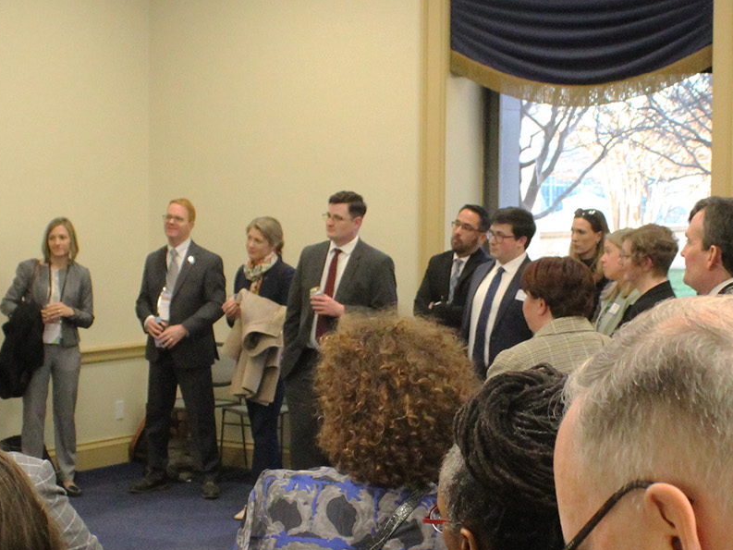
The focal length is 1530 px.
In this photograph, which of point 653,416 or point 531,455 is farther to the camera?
point 531,455

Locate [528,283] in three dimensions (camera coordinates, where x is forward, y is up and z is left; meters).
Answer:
(5.00, -0.03, -0.53)

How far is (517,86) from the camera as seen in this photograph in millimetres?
8570

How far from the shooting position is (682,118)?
847cm

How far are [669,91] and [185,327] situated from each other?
9.87 feet

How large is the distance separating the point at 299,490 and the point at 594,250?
5415 millimetres

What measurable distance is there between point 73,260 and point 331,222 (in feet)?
5.17

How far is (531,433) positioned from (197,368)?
708 cm

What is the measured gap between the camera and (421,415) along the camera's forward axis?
89.7 inches

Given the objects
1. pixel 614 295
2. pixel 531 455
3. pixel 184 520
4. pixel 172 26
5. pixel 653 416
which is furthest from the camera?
pixel 172 26

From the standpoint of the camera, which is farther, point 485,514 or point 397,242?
point 397,242

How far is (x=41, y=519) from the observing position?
1.42m

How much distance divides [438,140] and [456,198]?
0.39m

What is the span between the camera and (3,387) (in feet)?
28.0

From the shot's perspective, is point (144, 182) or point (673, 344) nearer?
point (673, 344)

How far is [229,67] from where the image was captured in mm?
9503

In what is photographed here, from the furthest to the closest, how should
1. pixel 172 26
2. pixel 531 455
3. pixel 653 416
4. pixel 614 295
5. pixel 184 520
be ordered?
pixel 172 26
pixel 184 520
pixel 614 295
pixel 531 455
pixel 653 416

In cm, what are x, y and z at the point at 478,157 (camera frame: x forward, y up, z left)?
(919, 70, -68)

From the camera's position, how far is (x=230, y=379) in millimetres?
9225

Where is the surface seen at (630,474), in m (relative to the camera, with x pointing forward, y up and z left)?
(0.96, -0.13, -0.17)

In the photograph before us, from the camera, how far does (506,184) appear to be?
9.23 metres

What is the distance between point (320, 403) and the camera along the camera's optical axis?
95.4 inches

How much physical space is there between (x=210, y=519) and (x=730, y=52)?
11.9 feet
